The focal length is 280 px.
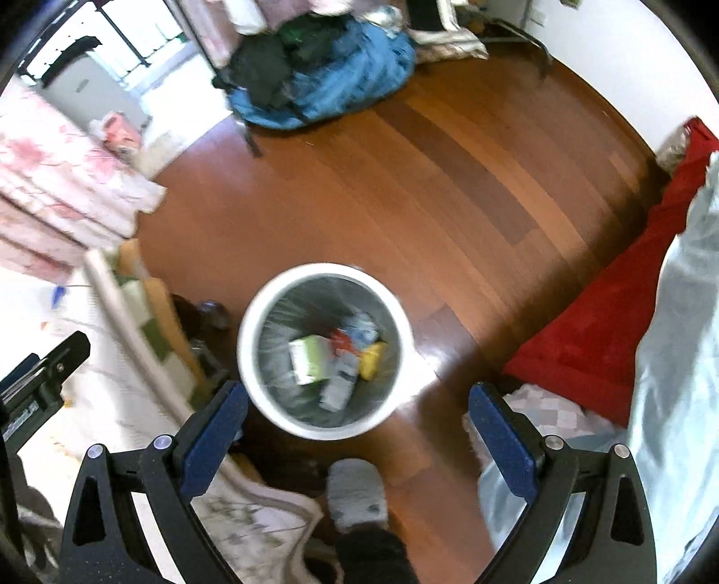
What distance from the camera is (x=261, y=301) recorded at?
1.297 feet

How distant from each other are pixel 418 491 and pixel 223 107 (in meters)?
1.525

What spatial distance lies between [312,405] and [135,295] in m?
0.362

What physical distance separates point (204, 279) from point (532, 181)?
1.020 metres

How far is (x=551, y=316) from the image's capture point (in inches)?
23.21

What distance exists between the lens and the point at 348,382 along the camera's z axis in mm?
478

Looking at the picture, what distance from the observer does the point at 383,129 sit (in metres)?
0.733

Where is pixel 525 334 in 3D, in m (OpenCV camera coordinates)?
(0.416, 0.075, 0.593)

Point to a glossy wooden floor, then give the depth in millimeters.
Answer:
[450,189], 676 millimeters

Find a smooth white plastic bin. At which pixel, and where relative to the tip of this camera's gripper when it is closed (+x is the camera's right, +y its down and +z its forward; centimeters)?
(252, 315), offset (-15.8, -2.1, 26.5)

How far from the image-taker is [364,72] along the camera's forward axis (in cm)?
58.8

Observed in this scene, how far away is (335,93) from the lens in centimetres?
62.4

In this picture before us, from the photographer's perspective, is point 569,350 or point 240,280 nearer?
point 569,350

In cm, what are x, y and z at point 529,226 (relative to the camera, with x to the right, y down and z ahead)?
(47.3, -21.5, 63.3)

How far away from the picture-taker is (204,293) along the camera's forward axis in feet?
2.337

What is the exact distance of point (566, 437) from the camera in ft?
0.677

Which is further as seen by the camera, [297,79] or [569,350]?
[297,79]

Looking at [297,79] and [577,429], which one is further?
[297,79]

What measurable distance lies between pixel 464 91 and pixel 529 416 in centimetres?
104.1
